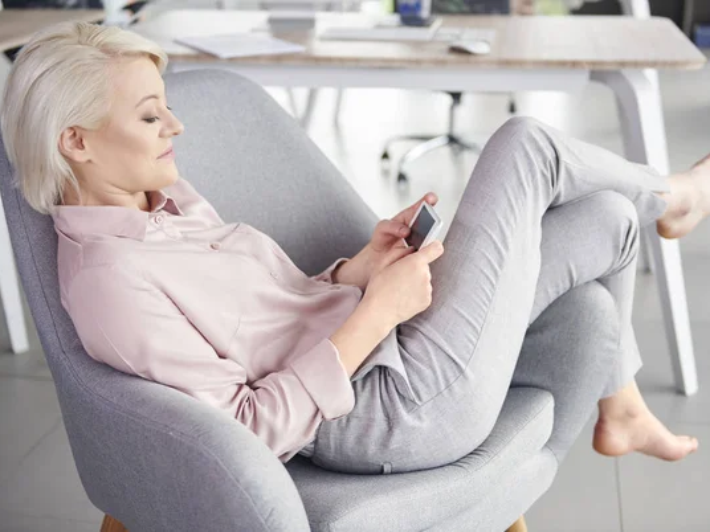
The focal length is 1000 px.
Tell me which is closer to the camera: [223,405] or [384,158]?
[223,405]

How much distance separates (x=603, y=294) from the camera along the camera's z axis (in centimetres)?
166

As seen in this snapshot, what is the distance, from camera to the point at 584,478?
2111 mm

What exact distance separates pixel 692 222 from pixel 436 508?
0.93 metres

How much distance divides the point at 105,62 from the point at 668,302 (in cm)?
156

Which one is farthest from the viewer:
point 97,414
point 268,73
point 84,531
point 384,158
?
point 384,158

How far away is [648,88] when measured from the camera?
234 cm

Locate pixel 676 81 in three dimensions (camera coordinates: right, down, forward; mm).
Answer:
(1864, -1072, 5817)

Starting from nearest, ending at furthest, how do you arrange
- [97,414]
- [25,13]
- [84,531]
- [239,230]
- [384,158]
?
[97,414] → [239,230] → [84,531] → [25,13] → [384,158]

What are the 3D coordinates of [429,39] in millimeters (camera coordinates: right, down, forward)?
(202, -613, 2711)

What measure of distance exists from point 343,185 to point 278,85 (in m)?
0.72

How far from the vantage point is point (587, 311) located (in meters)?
1.63

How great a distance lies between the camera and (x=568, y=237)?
164cm

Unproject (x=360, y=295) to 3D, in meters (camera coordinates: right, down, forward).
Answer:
(0.01, 0.05, 1.66)

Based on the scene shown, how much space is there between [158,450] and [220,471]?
105 mm

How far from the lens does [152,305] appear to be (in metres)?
1.31

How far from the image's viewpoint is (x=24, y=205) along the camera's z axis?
1.44 metres

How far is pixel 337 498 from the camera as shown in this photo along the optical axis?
1319 millimetres

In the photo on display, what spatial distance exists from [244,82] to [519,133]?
57cm

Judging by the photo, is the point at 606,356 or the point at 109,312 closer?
the point at 109,312

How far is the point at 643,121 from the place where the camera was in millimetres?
2296

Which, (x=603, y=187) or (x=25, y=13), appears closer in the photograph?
(x=603, y=187)

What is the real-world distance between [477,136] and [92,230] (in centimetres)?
330
